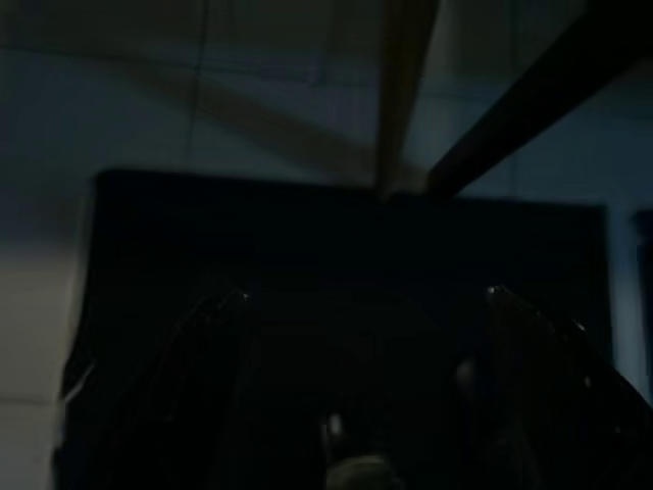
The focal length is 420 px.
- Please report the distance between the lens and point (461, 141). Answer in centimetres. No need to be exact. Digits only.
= 57
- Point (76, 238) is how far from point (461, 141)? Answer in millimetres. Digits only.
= 631
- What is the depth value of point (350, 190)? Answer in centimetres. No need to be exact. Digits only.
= 72
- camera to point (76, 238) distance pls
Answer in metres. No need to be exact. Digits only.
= 0.69
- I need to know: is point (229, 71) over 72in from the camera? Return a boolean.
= false
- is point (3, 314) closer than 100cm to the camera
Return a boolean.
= true
